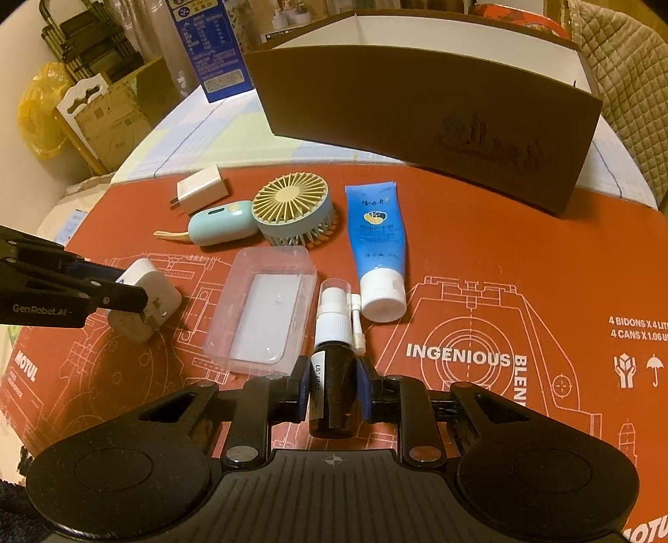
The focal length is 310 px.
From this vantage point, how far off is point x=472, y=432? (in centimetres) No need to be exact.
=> Looking through the camera, point x=472, y=432 is about 7 cm away.
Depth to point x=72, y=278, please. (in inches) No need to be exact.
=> In this image, the depth of point x=72, y=278 is roughly 5 in.
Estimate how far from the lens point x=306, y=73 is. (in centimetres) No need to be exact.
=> The camera sees point x=306, y=73 at a depth of 25 cm.
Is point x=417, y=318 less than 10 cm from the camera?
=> no
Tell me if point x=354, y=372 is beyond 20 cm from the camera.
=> no
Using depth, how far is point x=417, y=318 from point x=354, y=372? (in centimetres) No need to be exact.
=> The straight-line distance between point x=417, y=318 and point x=354, y=372 is 8 cm.
